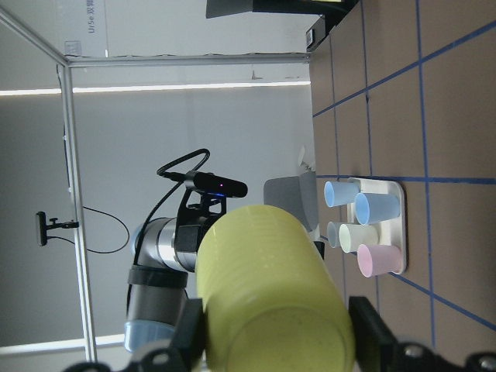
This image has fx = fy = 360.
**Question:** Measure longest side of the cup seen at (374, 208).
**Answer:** approx. 3.9in

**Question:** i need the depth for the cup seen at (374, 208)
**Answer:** approx. 32.1in

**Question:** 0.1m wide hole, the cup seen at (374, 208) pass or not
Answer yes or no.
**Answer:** yes

